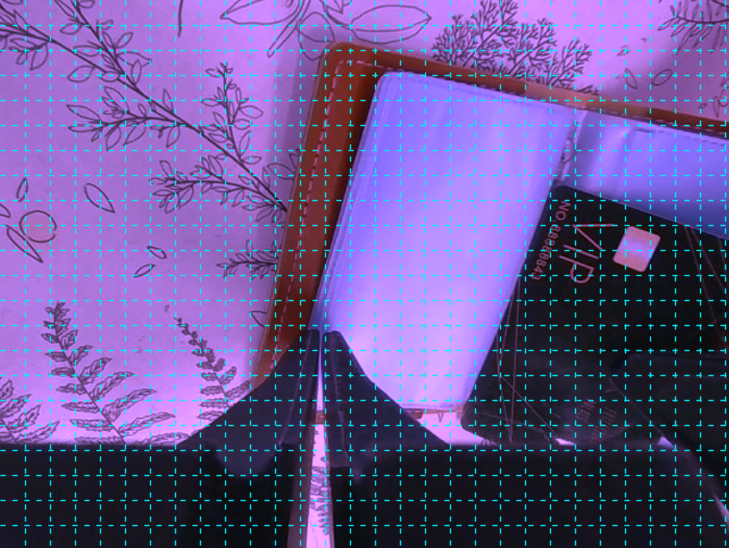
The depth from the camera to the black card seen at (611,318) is 16.0 cm.
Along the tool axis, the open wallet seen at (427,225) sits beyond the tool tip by 2.3 cm.
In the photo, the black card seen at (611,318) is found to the right of the gripper.
